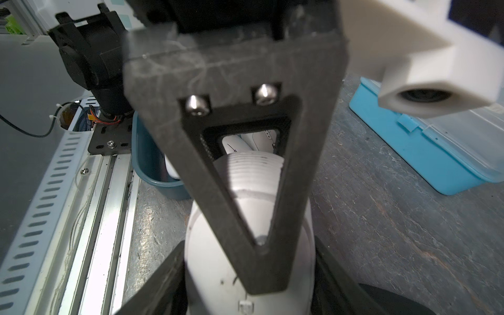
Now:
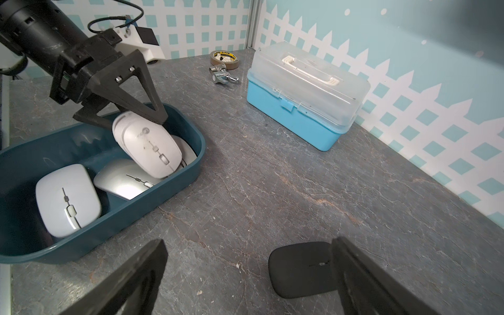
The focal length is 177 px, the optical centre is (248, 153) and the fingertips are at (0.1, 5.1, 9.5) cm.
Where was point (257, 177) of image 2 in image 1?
[348, 193]
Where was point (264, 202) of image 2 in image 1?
[351, 224]
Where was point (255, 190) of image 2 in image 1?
[343, 206]
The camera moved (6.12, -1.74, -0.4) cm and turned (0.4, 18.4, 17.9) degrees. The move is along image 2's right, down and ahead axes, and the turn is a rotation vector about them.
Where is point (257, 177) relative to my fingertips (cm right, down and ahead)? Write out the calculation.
Match in image 1: (348, 193)
Lens distortion: small
Corrected for the turn = (348, 193) rotated by (-0.4, -18.4, -17.9) degrees = (290, 169)
Parallax in x = 290 - 257 = 33 px
Pixels from centre = 290 - 248 = 42 px
Depth = (focal length * move right - pixels from centre * move ahead) / parallax = (177 * 6.12 - 42 * (-0.4)) / 33 = (1083.24 - (-16.8)) / 33 = 1100.04 / 33 = 33.3 cm
Right of the camera: about 1.8 cm
Down from the camera: about 4.3 cm
From the fingertips = (right, down, depth) - fingertips = (1.8, 4.3, 33.3) - (0.1, 5.1, 9.5) = (1.7, -0.8, 23.8) cm
Is that point where the fingertips would close? no
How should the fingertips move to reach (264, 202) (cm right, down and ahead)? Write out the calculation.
Match in image 1: (351, 224)
Lens distortion: small
Corrected for the turn = (351, 224) rotated by (-0.4, -18.4, -17.9) degrees = (300, 194)
Parallax in x = 300 - 264 = 36 px
Pixels from centre = 300 - 248 = 52 px
Depth = (focal length * move right - pixels from centre * move ahead) / parallax = (177 * 6.12 - 52 * (-0.4)) / 36 = (1083.24 - (-20.8)) / 36 = 1104.04 / 36 = 30.7 cm
Right of the camera: about 2.7 cm
Down from the camera: about 8.0 cm
From the fingertips = (right, down, depth) - fingertips = (2.7, 8.0, 30.7) - (0.1, 5.1, 9.5) = (2.6, 2.9, 21.2) cm
Is that point where the fingertips would close? no
